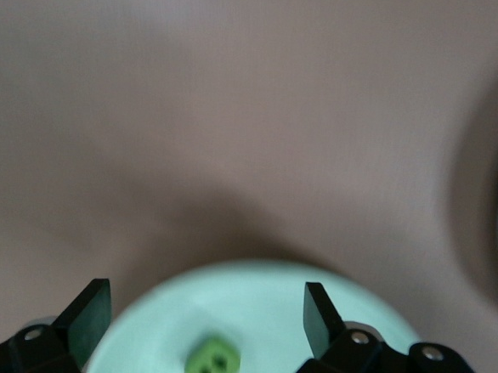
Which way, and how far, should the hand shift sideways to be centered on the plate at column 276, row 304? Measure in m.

right: 0.037

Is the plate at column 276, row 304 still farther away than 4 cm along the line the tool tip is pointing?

No.

